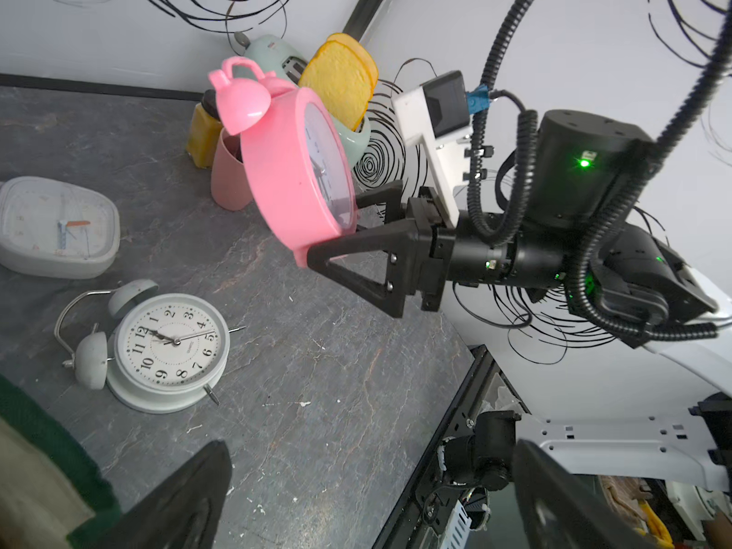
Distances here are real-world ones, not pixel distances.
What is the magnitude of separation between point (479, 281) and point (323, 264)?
0.404ft

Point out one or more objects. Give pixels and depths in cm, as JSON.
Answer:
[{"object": "white twin-bell clock", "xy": [168, 347], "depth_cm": 32.4}]

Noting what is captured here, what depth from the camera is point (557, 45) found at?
0.513m

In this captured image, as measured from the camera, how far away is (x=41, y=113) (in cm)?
39.7

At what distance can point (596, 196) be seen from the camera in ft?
0.634

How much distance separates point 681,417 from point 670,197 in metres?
0.349

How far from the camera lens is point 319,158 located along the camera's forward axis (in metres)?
0.235

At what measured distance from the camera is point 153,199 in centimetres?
43.1

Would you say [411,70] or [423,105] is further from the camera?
[411,70]

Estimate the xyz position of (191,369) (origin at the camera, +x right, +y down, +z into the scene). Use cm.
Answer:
(-18.3, 9.4, 32.6)

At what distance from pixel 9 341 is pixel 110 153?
0.252 m

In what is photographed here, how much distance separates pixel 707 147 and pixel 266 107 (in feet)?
2.096

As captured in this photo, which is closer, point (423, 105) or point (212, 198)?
point (423, 105)

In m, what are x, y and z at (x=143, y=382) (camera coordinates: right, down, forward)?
(-0.206, 0.094, 0.289)

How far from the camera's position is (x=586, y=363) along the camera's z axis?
63.8 cm

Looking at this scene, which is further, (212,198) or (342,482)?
(212,198)

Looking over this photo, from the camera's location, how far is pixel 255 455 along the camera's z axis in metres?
0.361

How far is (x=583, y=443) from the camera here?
370 mm
